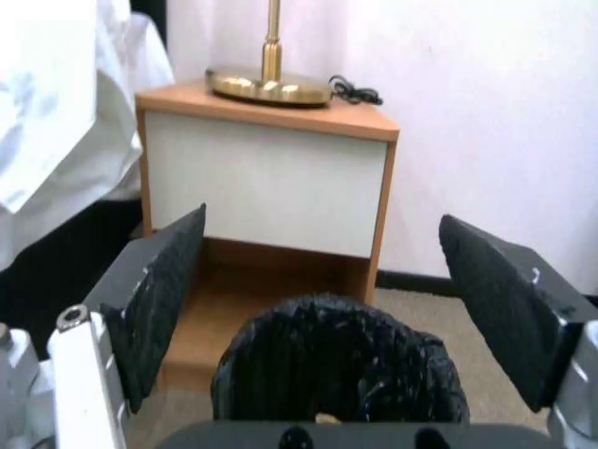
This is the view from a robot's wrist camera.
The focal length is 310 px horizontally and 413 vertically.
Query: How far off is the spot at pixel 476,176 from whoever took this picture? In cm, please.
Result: 85.4 centimeters
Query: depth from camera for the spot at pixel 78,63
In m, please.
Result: 0.245 meters
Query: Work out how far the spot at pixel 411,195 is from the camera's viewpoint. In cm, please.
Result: 87.2 centimeters
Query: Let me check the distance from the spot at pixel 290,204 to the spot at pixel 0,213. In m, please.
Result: 0.318 meters
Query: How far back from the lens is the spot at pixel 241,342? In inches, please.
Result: 13.5 inches
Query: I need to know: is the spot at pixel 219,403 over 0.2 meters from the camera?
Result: Yep
